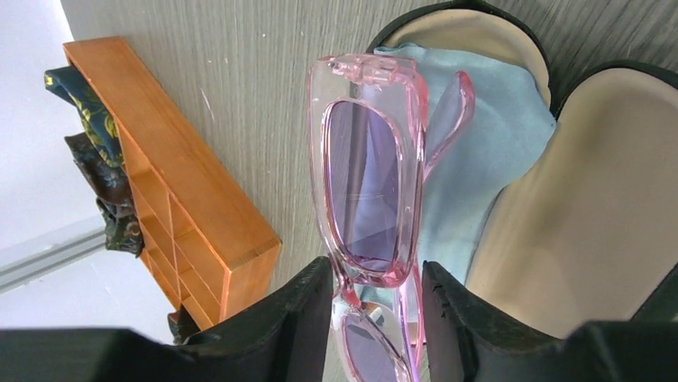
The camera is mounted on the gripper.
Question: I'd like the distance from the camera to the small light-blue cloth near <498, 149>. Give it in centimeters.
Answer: 12.4 centimeters.

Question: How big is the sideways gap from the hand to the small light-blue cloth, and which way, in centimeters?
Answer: 4.0 centimeters to the right.

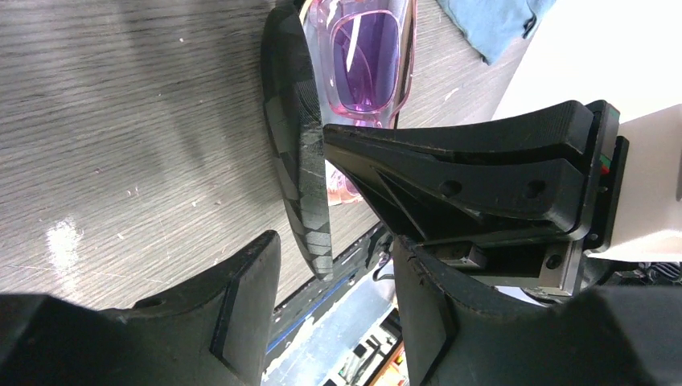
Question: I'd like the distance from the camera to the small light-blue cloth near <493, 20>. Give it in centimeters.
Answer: 32.0 centimeters.

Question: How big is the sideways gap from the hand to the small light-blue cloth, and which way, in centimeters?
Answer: 14.4 centimeters to the right.

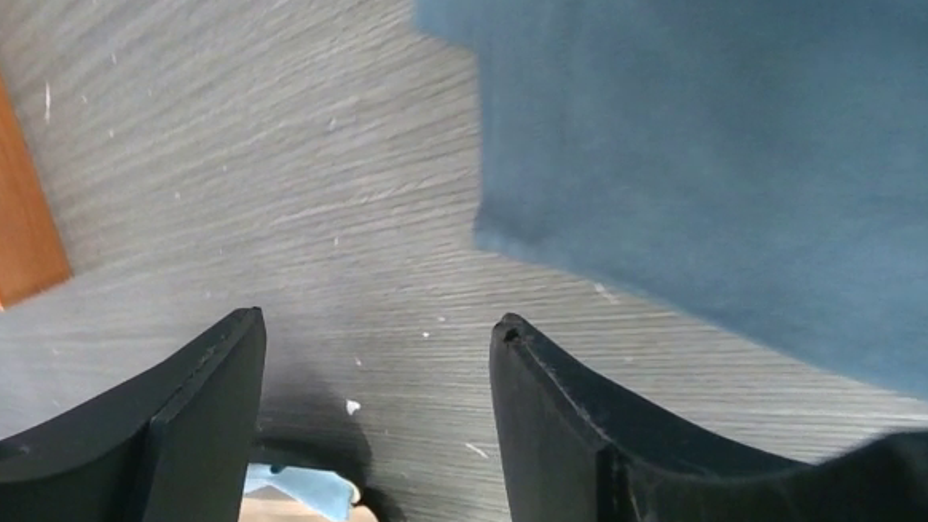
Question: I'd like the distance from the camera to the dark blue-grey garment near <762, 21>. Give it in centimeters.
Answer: 15.0 centimeters.

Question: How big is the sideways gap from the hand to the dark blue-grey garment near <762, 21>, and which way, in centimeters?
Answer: 8.6 centimeters to the right.

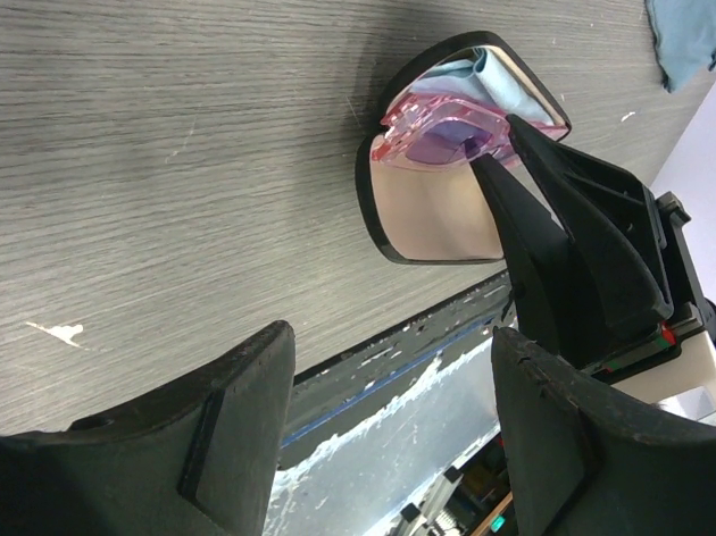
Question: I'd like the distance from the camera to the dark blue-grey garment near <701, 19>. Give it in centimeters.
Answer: 42.3 centimeters.

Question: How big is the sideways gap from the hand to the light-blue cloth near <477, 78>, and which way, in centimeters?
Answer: 3.9 centimeters to the right.

